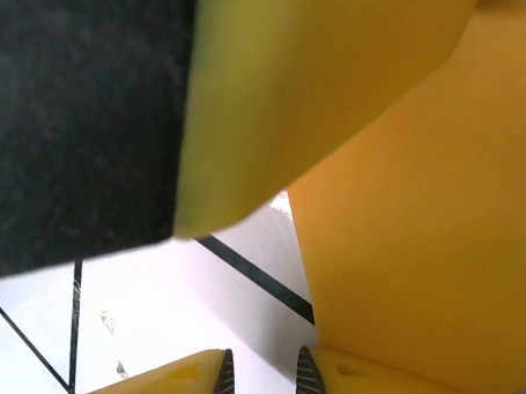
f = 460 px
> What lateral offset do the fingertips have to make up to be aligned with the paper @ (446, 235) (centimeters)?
2.7 centimeters right
